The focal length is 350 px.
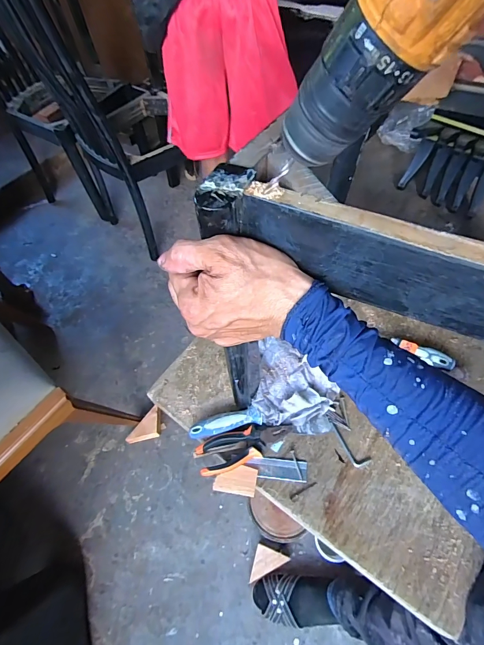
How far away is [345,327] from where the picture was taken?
0.801ft

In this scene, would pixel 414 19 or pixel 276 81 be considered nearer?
pixel 414 19

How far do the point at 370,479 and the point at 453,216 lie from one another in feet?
4.656

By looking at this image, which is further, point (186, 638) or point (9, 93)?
point (9, 93)

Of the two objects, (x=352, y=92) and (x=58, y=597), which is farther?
(x=58, y=597)

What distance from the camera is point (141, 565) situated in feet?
3.013

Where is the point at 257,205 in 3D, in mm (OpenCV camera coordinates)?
(11, -85, 249)

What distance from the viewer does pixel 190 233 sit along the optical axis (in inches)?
62.38

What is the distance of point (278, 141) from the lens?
29.5 centimetres

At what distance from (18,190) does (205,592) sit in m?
1.863

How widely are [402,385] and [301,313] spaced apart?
8.2cm

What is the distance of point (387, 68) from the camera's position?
0.148 meters

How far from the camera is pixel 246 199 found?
251 mm

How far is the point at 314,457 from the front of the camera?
0.557 meters

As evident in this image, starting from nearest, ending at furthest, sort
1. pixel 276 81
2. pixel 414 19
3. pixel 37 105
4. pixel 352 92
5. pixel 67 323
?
pixel 414 19
pixel 352 92
pixel 276 81
pixel 67 323
pixel 37 105

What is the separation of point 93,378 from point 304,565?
0.877 meters

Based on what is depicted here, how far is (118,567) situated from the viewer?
0.921 meters

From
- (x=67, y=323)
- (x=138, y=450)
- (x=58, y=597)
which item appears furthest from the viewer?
(x=67, y=323)

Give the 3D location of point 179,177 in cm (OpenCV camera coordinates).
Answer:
(-31.0, -72.4, 172.0)

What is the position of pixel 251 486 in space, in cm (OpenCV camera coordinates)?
(1.5, 25.4, 53.3)

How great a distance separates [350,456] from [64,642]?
83.8 centimetres

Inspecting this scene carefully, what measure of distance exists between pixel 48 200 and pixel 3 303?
0.735m

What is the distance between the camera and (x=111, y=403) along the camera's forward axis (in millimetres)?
1173
